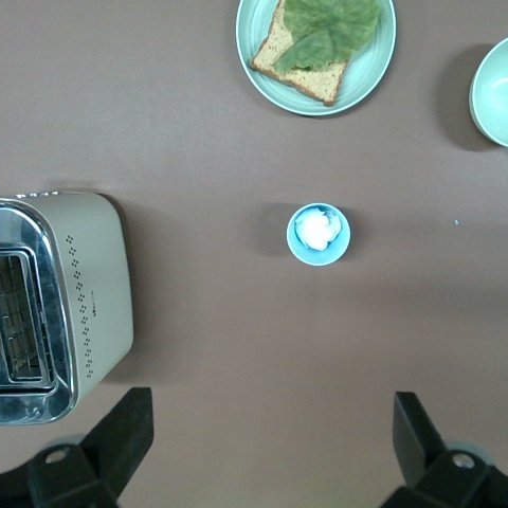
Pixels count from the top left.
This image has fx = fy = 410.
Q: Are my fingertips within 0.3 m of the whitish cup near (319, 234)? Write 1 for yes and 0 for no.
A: 0
